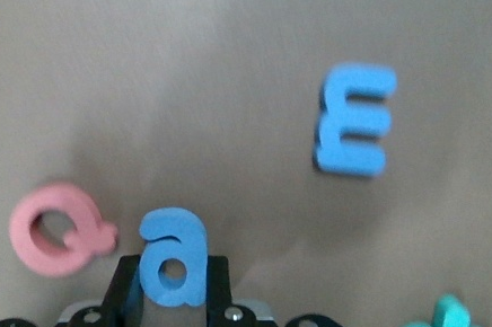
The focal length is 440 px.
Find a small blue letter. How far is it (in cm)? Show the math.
Position in the image: (339, 156)
Opposite edges: (348, 173), (362, 64)
Size in the image = √((362 − 348)² + (173 − 64)²) = 110 px
Physical size ≈ 3.8 cm
Depth = focal length × physical size ÷ size in the image = 440 × 3.8 ÷ 110 = 15.2 cm
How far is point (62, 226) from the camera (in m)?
0.16
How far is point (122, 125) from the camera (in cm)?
16.1
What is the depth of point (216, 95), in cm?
15.9
